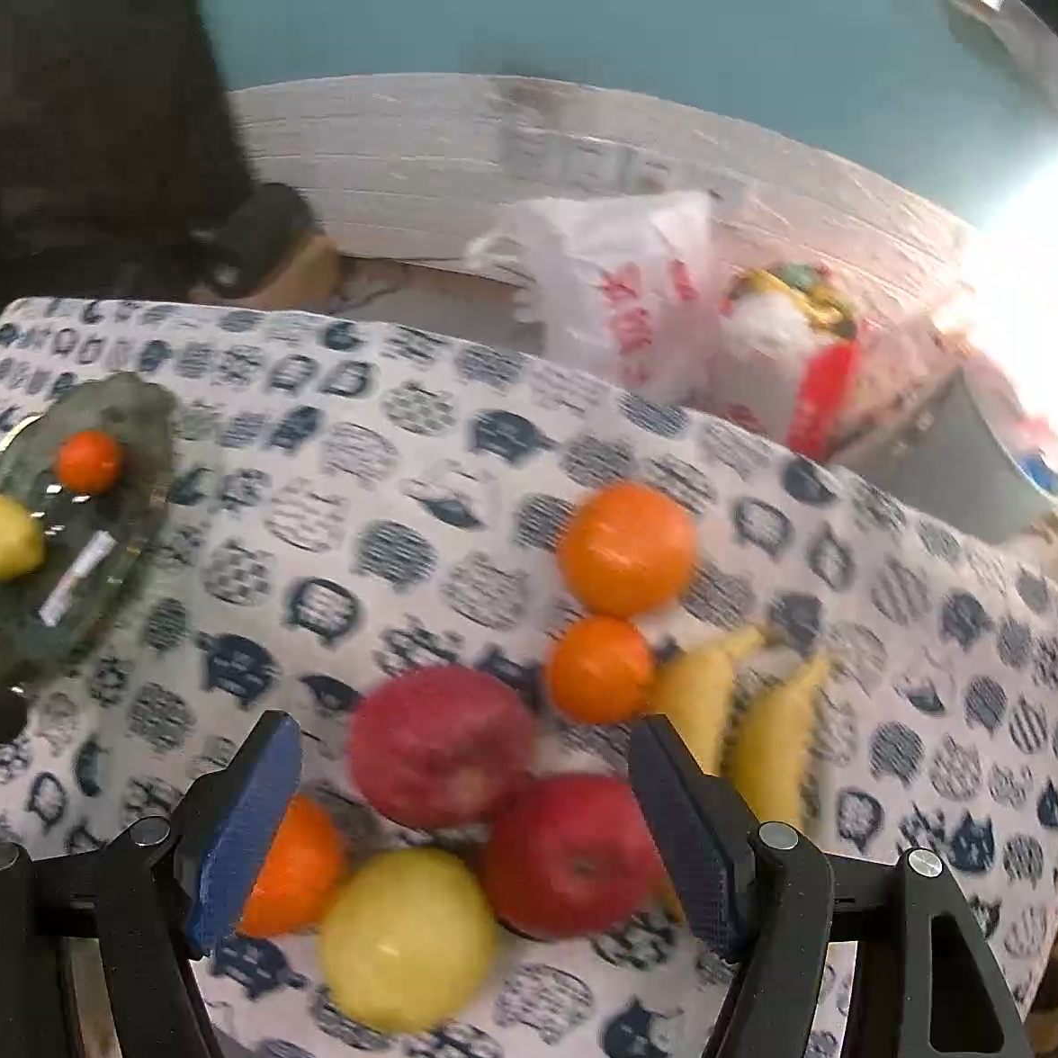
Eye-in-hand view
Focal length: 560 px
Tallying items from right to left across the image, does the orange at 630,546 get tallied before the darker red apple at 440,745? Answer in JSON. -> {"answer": "yes"}
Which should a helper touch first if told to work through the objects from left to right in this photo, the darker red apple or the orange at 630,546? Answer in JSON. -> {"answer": "the darker red apple"}
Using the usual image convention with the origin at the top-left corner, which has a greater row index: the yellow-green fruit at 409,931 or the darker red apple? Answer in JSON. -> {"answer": "the yellow-green fruit"}
